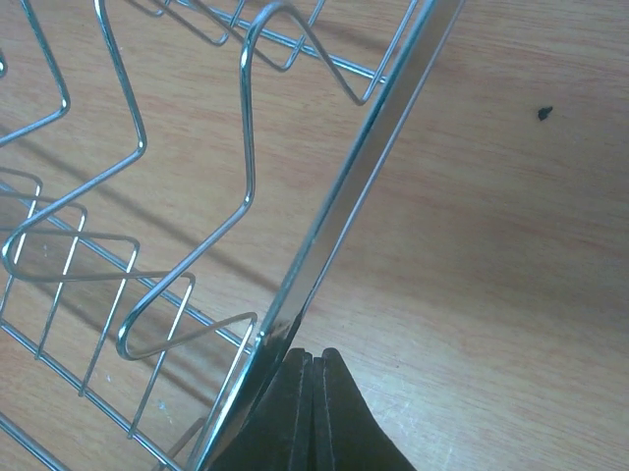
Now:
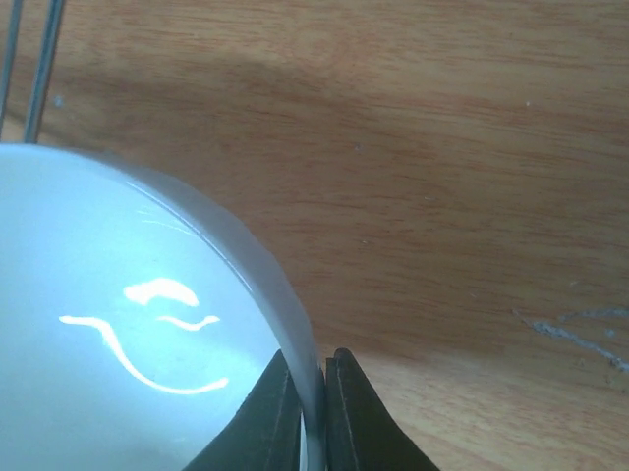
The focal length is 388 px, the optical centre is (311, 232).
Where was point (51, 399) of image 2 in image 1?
out of view
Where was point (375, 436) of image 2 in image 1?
on the gripper
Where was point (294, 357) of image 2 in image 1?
moved
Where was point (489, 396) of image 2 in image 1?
out of view
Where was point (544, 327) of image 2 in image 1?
out of view
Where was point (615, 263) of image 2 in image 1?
out of view
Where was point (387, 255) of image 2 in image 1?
out of view
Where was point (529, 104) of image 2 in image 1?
out of view
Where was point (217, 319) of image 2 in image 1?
out of view
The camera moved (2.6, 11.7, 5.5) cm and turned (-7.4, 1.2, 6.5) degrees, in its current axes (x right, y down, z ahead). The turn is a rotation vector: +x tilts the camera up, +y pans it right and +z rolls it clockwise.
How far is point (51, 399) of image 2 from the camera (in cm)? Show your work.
Match in image 1: out of view, so can't triangulate
Depth by eye ≈ 12.4 cm
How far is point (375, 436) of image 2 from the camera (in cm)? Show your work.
Match in image 1: it moves with the camera, so can't triangulate
Depth by eye ≈ 5.5 cm
